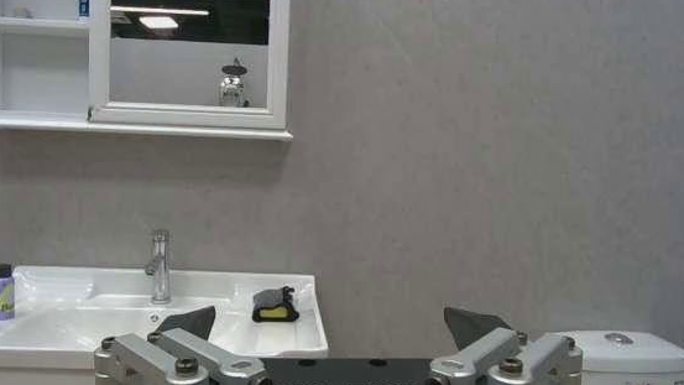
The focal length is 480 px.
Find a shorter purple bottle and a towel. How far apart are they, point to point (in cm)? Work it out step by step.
Shorter purple bottle: at (0, 294), depth ~ 104.4 cm
Towel: at (275, 306), depth ~ 113.7 cm
Gap in the image plane ~ 59.6 cm
Depth gap = 113.7 - 104.4 = 9.3 cm
Total distance = sqrt(gap in the image plane**2 + depth gap**2) = sqrt(59.6**2 + 9.3**2) = 60.3 cm
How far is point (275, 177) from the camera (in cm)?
130.8
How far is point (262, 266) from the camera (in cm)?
133.1
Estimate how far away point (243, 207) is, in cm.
131.1
